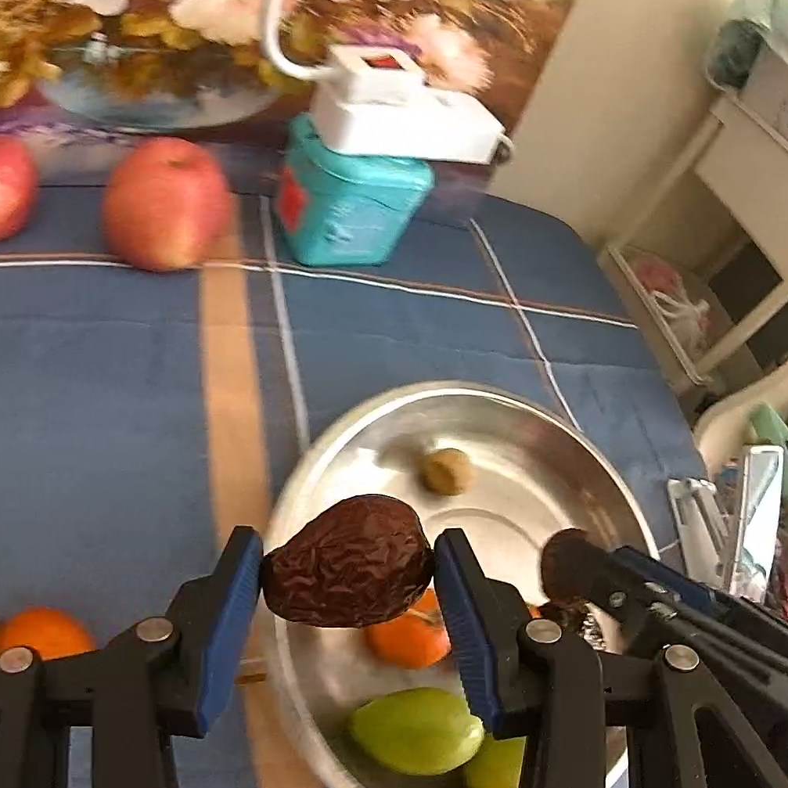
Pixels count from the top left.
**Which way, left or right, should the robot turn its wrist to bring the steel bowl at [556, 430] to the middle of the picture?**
right

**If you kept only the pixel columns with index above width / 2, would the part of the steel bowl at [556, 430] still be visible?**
yes

